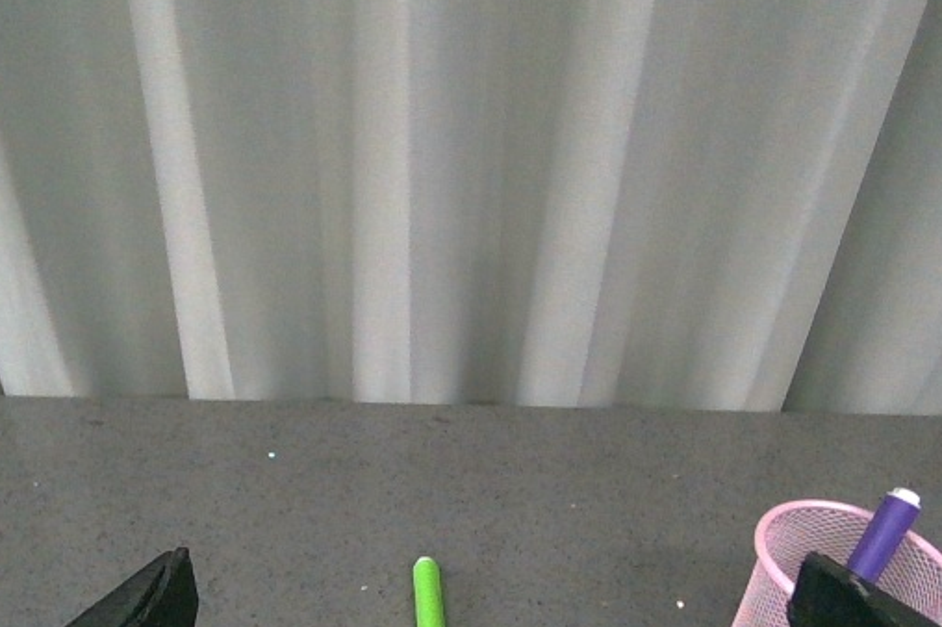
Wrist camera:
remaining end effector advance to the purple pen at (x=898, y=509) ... 21.0 centimeters
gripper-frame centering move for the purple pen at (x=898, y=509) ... 22.4 centimeters to the right; 14.3 centimeters down
